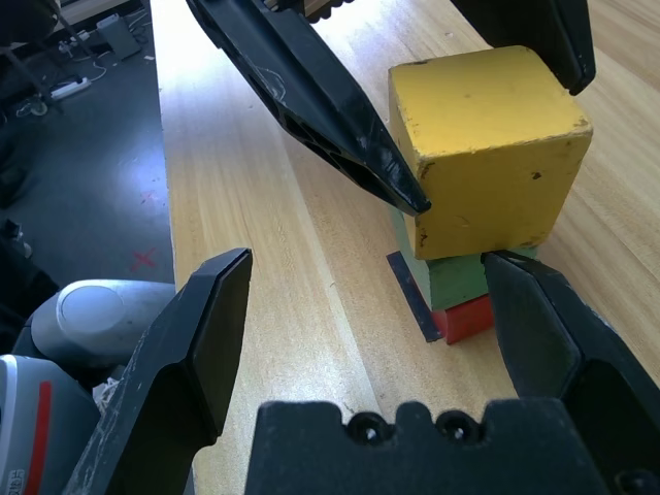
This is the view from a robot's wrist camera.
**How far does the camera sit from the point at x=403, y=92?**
10.7 centimeters

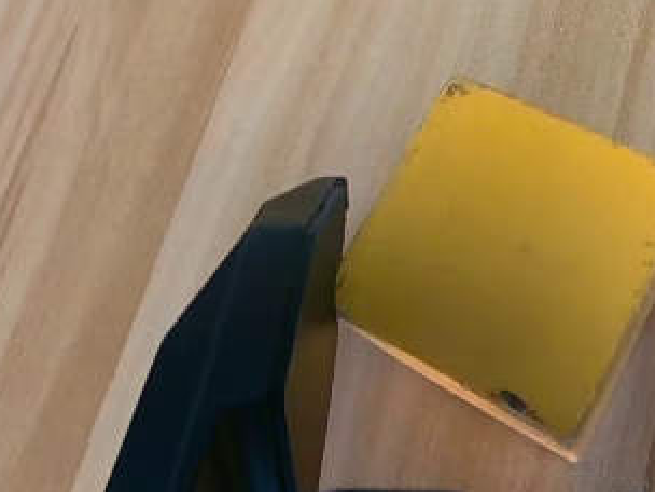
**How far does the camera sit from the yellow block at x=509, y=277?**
11.4 centimeters

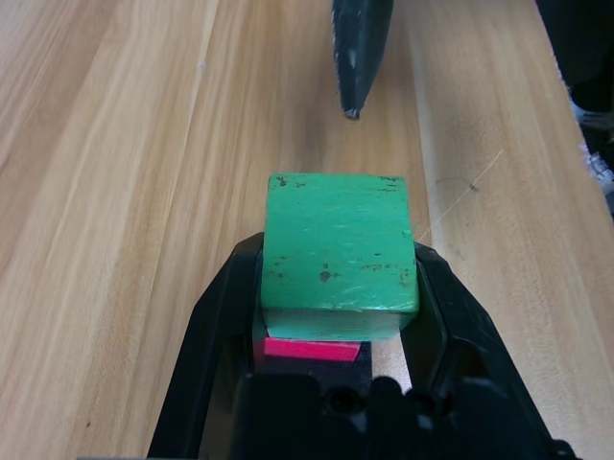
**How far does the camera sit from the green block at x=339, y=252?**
10.4 centimeters

